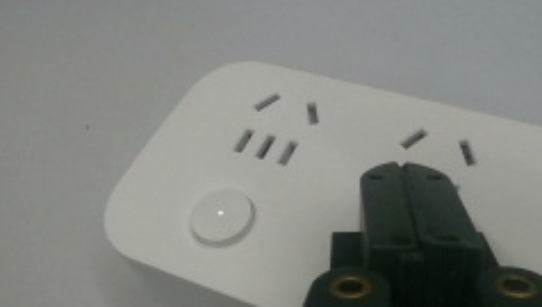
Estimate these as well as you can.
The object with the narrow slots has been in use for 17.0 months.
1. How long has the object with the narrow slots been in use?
It has been in use for 17.0 months.
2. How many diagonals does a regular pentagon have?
Five diagonals
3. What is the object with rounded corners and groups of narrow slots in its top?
It is a power strip.
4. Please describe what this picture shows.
A white power strip with a round button and several socket slots lies on a plain grey surface, with a dark gripper reaching in from the bottom edge.
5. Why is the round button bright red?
The round button isn't red; it is white.
6. need distance the round button located at <222, 214> to the surface at <121, 60>
approx. 117 millimeters
